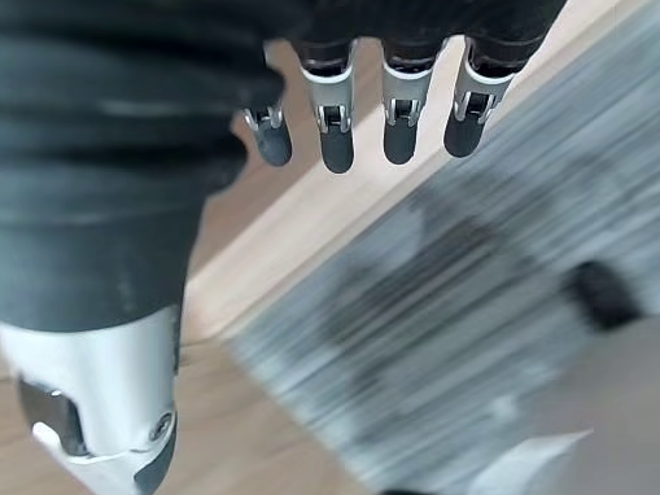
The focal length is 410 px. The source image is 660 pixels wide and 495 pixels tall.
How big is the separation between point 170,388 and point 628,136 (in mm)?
639

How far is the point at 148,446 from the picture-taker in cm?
6.2

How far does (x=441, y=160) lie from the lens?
1.963ft

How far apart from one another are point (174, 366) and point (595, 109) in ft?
2.101

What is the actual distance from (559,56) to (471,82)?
492mm

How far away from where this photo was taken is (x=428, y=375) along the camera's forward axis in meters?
0.624

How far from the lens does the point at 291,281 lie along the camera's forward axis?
0.691 m

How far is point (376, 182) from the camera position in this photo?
1.934ft

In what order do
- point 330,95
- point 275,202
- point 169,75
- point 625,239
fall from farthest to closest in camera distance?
1. point 275,202
2. point 625,239
3. point 330,95
4. point 169,75

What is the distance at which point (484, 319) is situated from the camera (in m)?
0.593

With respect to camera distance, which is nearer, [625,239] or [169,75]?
[169,75]

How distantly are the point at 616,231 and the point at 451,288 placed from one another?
0.217 meters

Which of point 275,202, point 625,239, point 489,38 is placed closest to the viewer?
point 489,38

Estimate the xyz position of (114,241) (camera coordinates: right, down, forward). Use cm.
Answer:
(-2.5, -0.1, 4.7)

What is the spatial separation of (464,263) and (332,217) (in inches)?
8.11

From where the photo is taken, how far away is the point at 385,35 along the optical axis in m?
0.078

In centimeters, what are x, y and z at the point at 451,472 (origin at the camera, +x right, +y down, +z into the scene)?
(17.9, 33.1, 60.6)

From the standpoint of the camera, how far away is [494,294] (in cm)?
58.9

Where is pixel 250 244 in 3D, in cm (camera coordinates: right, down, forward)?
(-13.0, -0.6, 67.3)

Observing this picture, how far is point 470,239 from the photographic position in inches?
23.77

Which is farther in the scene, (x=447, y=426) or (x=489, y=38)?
(x=447, y=426)

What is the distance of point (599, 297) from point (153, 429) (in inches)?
23.97

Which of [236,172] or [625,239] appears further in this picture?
[625,239]
